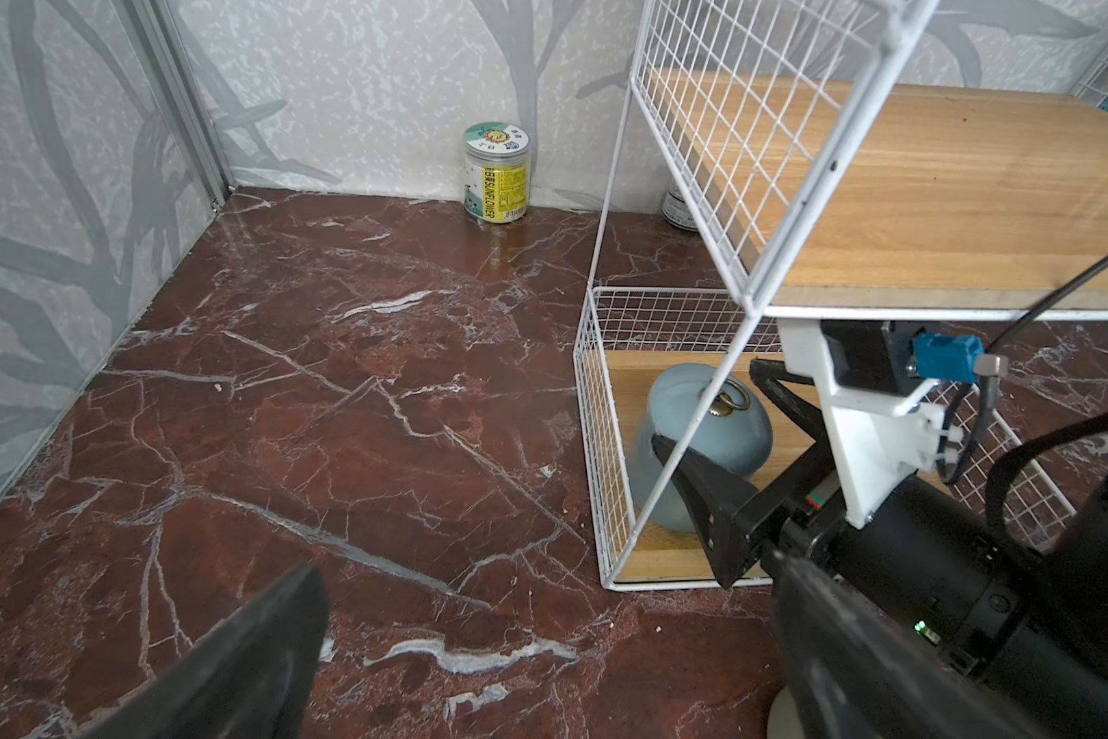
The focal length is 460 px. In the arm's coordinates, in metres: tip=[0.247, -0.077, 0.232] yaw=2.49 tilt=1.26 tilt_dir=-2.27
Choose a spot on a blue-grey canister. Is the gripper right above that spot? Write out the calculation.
Blue-grey canister: pixel (731, 438)
Going straight down, the gripper lands at: (497, 734)
Offset right in the image ≈ 0.128 m
Offset up in the image ≈ 0.120 m
Image right, in the arm's axes = (cos(yaw), sin(yaw)) = (cos(2.49), sin(2.49)) = (-0.795, 0.606)
Image up, in the arm's axes = (-sin(yaw), cos(yaw)) = (-0.606, -0.795)
Move = offset right × image right + offset up × image up = 0.128 × (-0.795, 0.606) + 0.120 × (-0.606, -0.795) = (-0.174, -0.018) m
Goal = tip + move = (0.247, -0.077) + (-0.174, -0.018) = (0.073, -0.095) m
Distance to move = √((-0.174)² + (-0.018)²) = 0.175 m
Lined up (within 0.02 m)? 0.175 ≥ 0.02, so no
